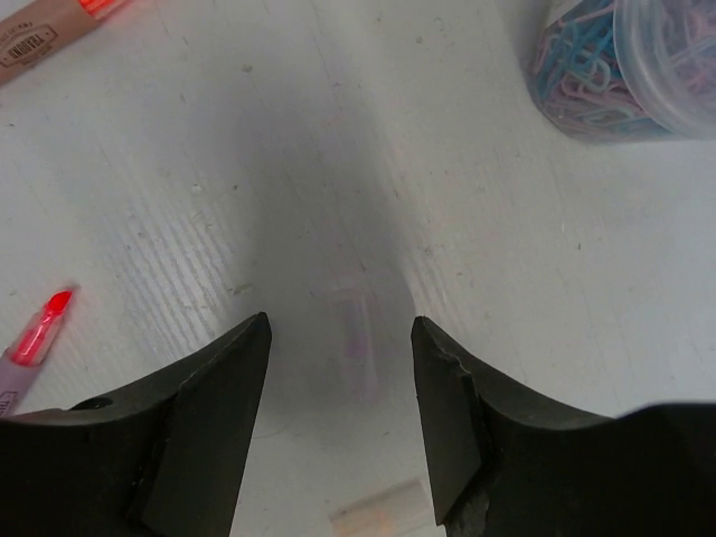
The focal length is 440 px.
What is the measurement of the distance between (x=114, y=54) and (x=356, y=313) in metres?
0.11

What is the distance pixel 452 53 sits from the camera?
0.14 metres

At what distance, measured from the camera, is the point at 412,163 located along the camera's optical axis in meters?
0.14

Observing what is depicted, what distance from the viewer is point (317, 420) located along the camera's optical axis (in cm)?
16.2

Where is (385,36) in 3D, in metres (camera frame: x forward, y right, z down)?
(0.132, 0.008, -0.073)

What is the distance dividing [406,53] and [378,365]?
10.4 centimetres

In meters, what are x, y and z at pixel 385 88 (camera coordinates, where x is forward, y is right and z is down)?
(0.136, 0.008, -0.058)

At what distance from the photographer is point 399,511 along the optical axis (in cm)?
17.6

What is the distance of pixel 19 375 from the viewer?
5.46 inches

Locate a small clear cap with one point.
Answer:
(360,336)

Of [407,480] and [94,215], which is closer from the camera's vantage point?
[94,215]

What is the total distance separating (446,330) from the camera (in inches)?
6.24

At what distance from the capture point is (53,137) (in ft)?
0.43

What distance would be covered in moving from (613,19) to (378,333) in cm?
11.0

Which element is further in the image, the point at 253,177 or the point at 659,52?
the point at 253,177

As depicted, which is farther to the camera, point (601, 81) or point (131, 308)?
point (131, 308)

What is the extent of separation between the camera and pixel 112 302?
0.14m

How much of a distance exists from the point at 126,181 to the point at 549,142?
0.14 m
